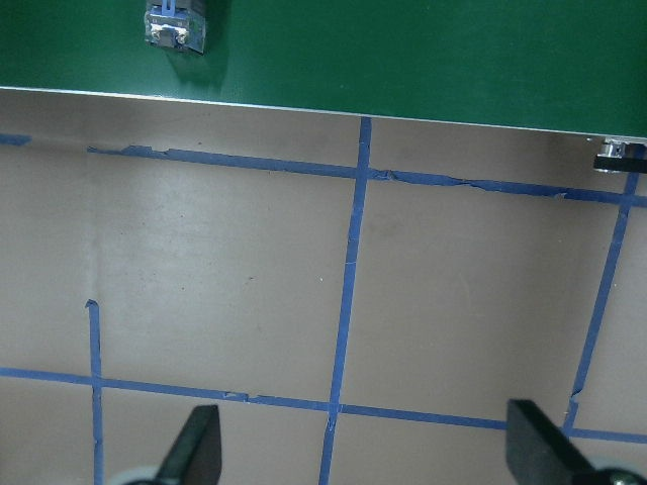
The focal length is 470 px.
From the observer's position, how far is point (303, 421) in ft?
1.592

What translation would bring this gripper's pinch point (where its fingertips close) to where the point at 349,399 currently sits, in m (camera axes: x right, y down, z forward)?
(0.012, 0.102, 0.317)

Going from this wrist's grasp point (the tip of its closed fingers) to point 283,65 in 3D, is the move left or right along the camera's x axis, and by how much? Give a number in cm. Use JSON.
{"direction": "left", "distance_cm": 4.1}

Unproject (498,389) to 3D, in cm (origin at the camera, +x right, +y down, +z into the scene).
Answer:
(17.3, 14.6, 46.8)

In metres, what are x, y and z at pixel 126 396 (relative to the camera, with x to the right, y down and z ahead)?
(-0.206, 0.160, 0.486)

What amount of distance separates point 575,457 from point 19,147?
482 mm

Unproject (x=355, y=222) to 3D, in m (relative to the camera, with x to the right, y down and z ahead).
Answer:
(0.027, -0.018, 0.432)

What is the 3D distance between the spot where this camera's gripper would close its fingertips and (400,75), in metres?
0.248

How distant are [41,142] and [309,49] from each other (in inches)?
10.53

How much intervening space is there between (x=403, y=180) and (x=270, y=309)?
0.579ft

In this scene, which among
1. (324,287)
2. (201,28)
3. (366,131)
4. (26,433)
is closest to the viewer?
(201,28)

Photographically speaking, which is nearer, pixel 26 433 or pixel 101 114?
pixel 101 114

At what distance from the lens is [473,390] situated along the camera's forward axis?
469 mm

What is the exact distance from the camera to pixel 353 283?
447 millimetres

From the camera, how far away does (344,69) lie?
332 mm

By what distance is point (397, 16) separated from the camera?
32.4 cm

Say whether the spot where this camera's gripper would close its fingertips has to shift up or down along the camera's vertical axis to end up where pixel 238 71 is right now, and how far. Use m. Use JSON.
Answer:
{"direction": "up", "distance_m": 0.180}

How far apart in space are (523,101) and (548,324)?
0.741 ft

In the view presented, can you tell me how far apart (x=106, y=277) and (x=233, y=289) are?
0.403ft

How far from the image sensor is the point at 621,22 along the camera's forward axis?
32.0 centimetres

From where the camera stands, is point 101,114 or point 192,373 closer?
point 101,114

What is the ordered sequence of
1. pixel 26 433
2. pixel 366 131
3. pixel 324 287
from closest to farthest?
pixel 366 131 < pixel 324 287 < pixel 26 433

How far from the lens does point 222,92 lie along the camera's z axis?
13.28 inches

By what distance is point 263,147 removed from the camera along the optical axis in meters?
0.418

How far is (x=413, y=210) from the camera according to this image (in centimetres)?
42.7

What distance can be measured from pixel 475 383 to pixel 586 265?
154 millimetres

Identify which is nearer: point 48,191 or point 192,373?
point 48,191
